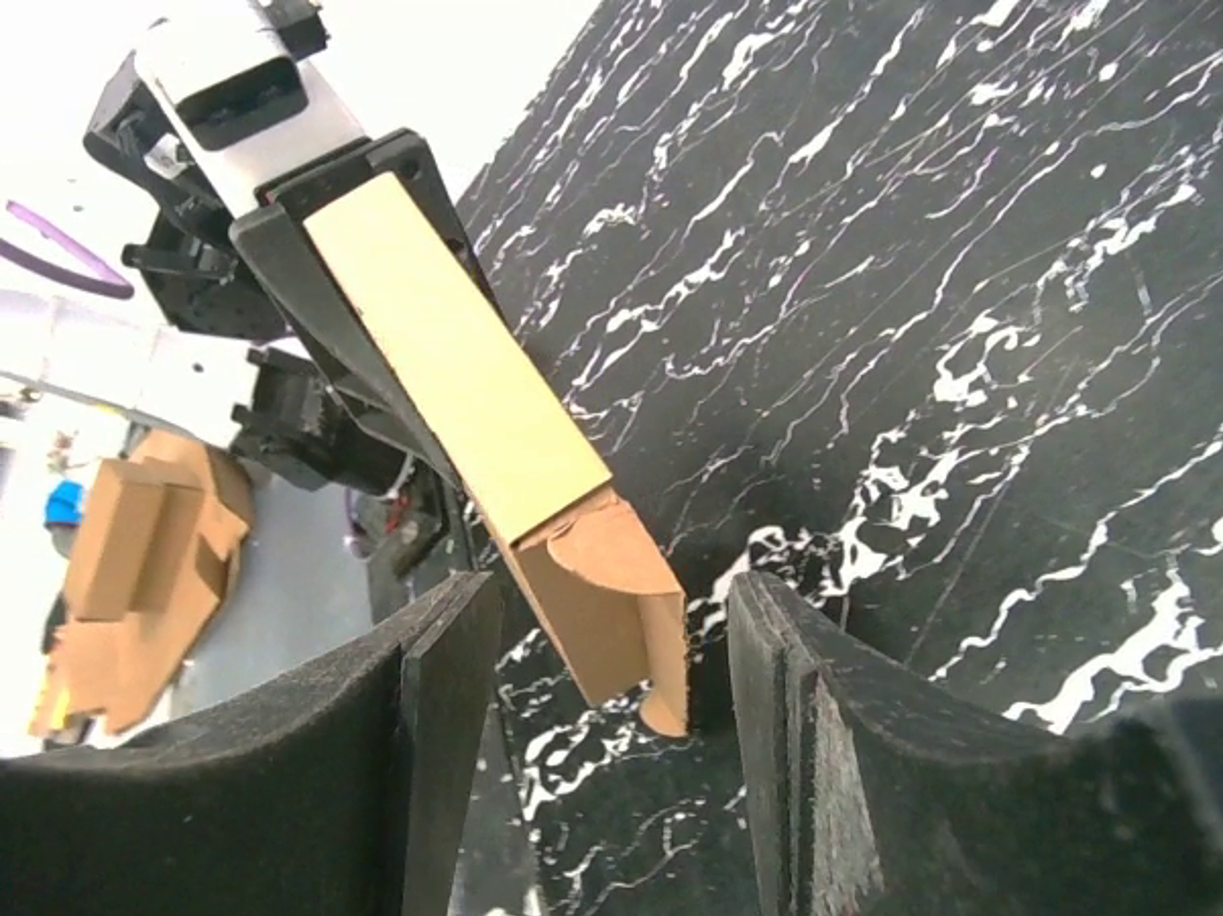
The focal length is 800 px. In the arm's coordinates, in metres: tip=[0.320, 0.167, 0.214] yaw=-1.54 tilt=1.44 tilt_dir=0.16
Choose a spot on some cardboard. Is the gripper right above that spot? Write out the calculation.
Cardboard: pixel (491, 442)
Spot straight below the gripper: (1017, 744)
Gap right in the image ≈ -0.045 m
Gap up in the image ≈ 0.052 m
Image right, in the arm's axes = (cos(yaw), sin(yaw)) = (cos(-1.54), sin(-1.54)) = (0.031, -1.000)
Image up, in the arm's axes = (-sin(yaw), cos(yaw)) = (1.000, 0.031)
Move = gap right * image right + gap up * image up = -0.045 * (0.031, -1.000) + 0.052 * (1.000, 0.031) = (0.051, 0.047) m
Target = tip + move = (0.320, 0.167) + (0.051, 0.047) = (0.371, 0.214) m
Distance to move = sqrt(0.051^2 + 0.047^2) = 0.069 m
Lined up (within 0.02 m)? 0.069 >= 0.02, so no
